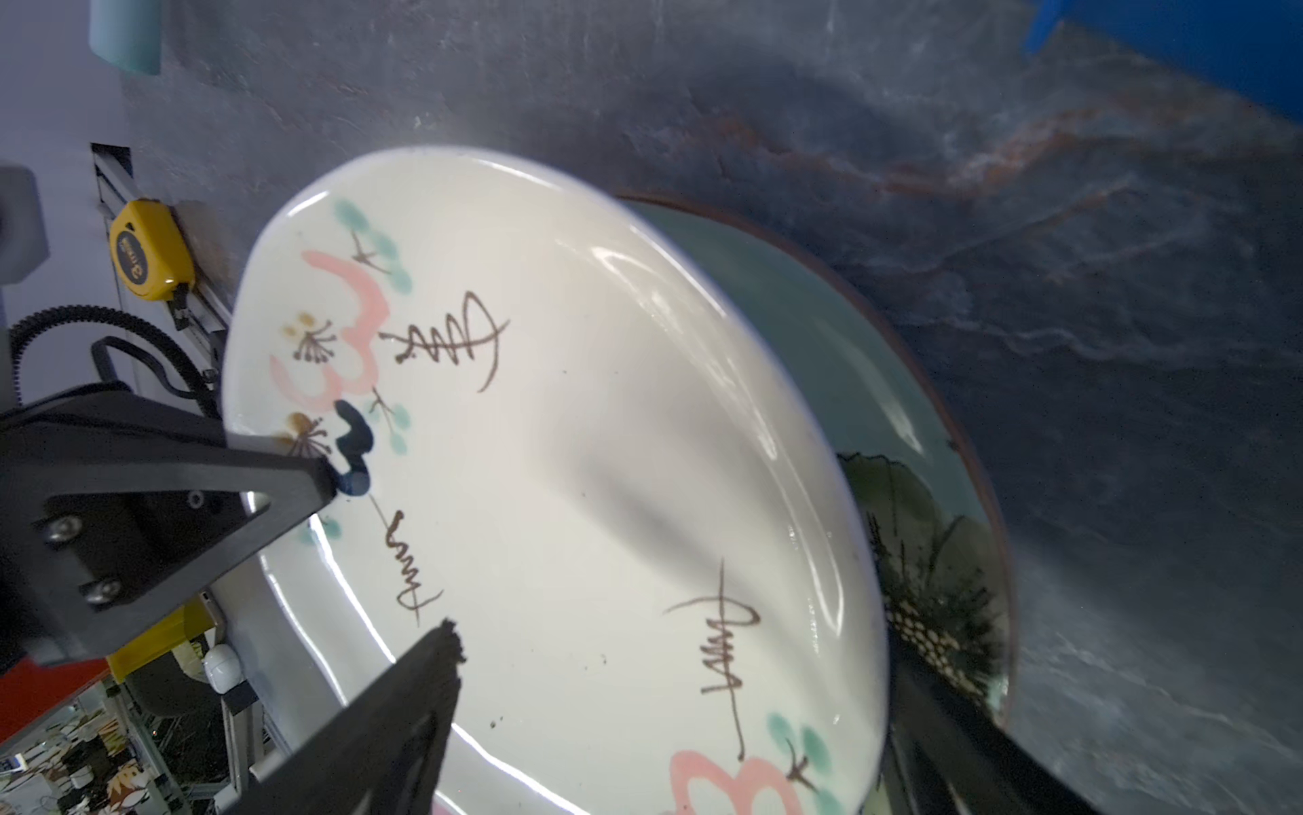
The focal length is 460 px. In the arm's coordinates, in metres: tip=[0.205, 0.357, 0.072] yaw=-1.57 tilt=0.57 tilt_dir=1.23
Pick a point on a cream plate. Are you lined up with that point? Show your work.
Cream plate: at (594, 496)
Spot straight below the gripper: (708, 576)
Gap right in the image ≈ -0.038 m
Gap up in the image ≈ 0.011 m
Image right, in the arm's axes = (cos(yaw), sin(yaw)) = (cos(-1.57), sin(-1.57)) = (0.001, -1.000)
Image up, in the arm's axes = (-sin(yaw), cos(yaw)) = (1.000, 0.001)
Move = gap right × image right + gap up × image up = -0.038 × (0.001, -1.000) + 0.011 × (1.000, 0.001) = (0.011, 0.038) m
Goal = tip + move = (0.205, 0.357) + (0.011, 0.038) = (0.216, 0.395) m
Distance to move = √(0.011² + 0.038²) = 0.040 m
Lined up (within 0.02 m)? 0.040 ≥ 0.02, so no
